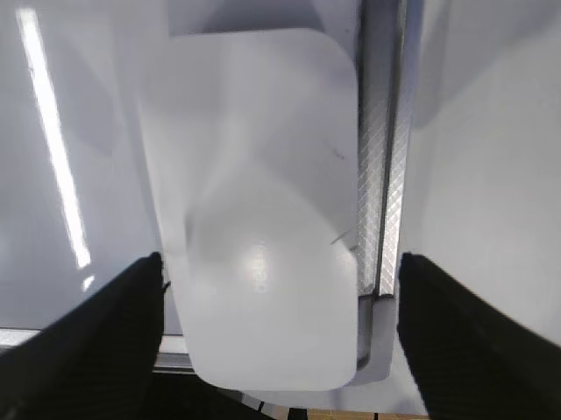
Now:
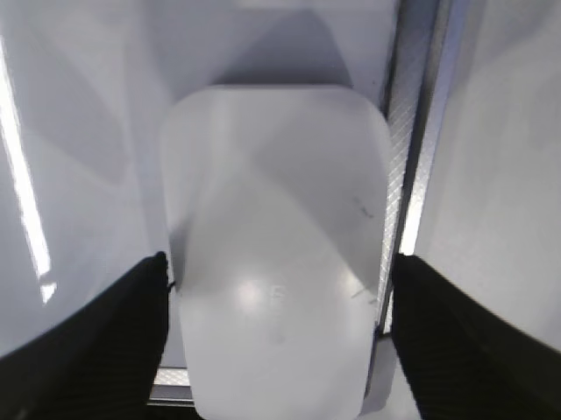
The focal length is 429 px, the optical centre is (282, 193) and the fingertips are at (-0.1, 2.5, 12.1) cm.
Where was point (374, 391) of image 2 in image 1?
[374, 358]
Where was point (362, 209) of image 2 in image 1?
[334, 151]
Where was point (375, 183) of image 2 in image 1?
[346, 128]
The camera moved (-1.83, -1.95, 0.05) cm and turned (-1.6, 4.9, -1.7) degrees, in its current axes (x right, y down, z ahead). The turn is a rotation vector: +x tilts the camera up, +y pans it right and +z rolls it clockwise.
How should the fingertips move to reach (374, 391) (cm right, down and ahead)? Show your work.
Match in image 1: (374, 358)
Lens distortion: small
Corrected for the turn = (374, 358) rotated by (1.6, -4.9, 1.7) degrees = (331, 344)
Shift in y = 344 − 391 = -47 px
Pixels from centre = 344 − 193 = 151 px
Depth = (focal length × move down − pixels from centre × move ahead) / shift = (429 × (-1.95) − 151 × 0.05) / (-47) = (-836.55 − 7.55) / (-47) = -844.1 / (-47) = 18.0 cm
Right of the camera = (x − centre x) × depth / focal length = (374 − 282) × 18.0 / 429 = 3.9 cm
Down from the camera = (y − centre y) × depth / focal length = (391 − 193) × 18.0 / 429 = 8.3 cm
From the fingertips = (right, down, depth) − fingertips = (3.9, 8.3, 18.0) − (-0.1, 2.5, 12.1) = (4.0, 5.8, 5.9) cm
Would closing now pinch that exact spot? no
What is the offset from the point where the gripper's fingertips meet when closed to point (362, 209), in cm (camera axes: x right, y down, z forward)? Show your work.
Match in image 1: (334, 151)
Lens distortion: small
Corrected for the turn = (334, 151) rotated by (1.6, -4.9, 1.7) degrees = (299, 140)
Shift in y = 140 − 209 = -69 px
Pixels from centre = 140 − 193 = -53 px
Depth = (focal length × move down − pixels from centre × move ahead) / shift = (429 × (-1.95) − (-53) × 0.05) / (-69) = (-836.55 − (-2.65)) / (-69) = -833.9 / (-69) = 12.1 cm
Right of the camera = (x − centre x) × depth / focal length = (362 − 282) × 12.1 / 429 = 2.3 cm
Down from the camera = (y − centre y) × depth / focal length = (209 − 193) × 12.1 / 429 = 0.5 cm
From the fingertips = (right, down, depth) − fingertips = (2.3, 0.5, 12.1) − (-0.1, 2.5, 12.1) = (2.4, -2.0, 0.0) cm
Would closing now pinch that exact spot? no
